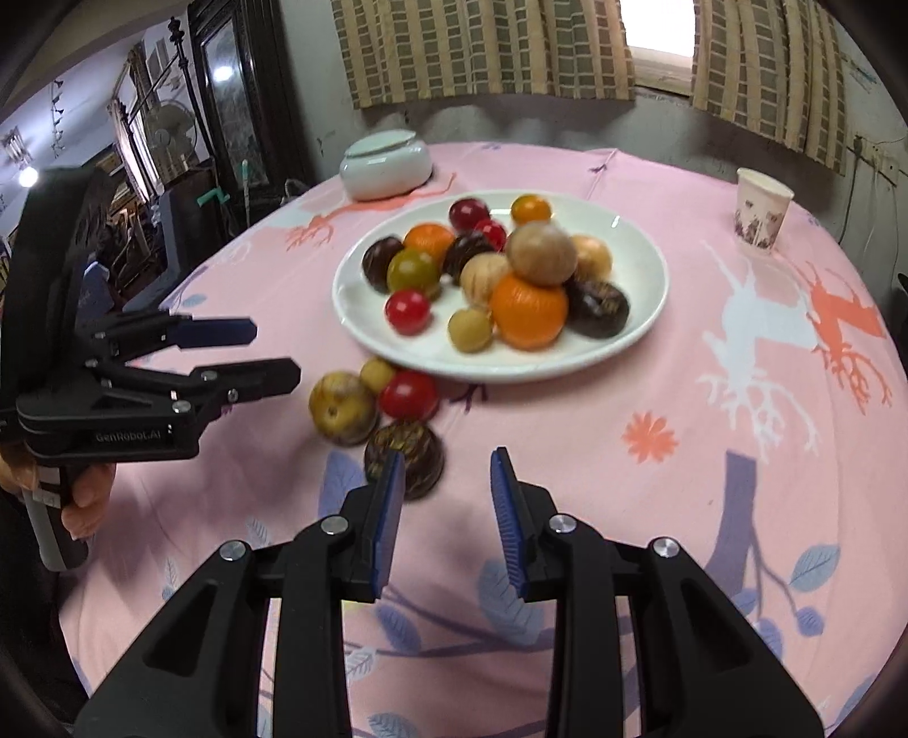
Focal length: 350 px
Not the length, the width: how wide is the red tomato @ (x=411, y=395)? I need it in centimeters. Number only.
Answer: 3.2
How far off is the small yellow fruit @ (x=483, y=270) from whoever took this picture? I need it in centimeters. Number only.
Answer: 22.3
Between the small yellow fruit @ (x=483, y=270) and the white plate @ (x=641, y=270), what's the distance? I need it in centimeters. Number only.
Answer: 12.5
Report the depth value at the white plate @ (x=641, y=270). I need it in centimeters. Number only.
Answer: 23.1
